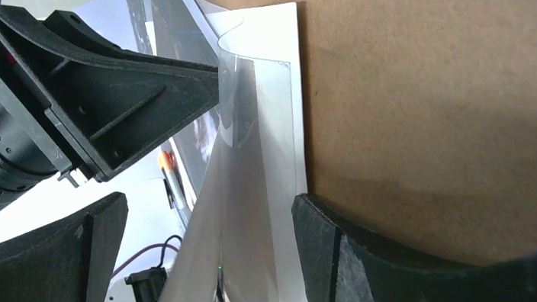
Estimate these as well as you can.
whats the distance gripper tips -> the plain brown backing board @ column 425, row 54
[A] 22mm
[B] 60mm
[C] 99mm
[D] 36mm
[C]
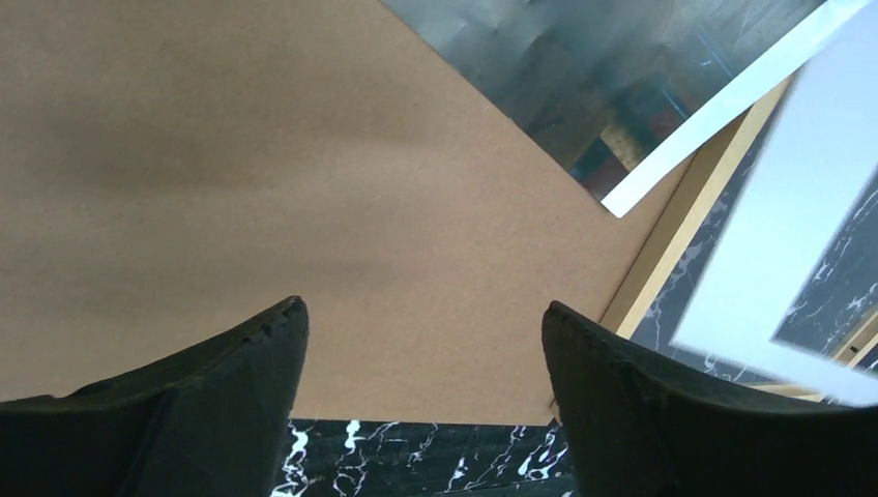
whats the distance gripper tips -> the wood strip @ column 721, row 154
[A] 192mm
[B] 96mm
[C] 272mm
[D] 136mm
[A]
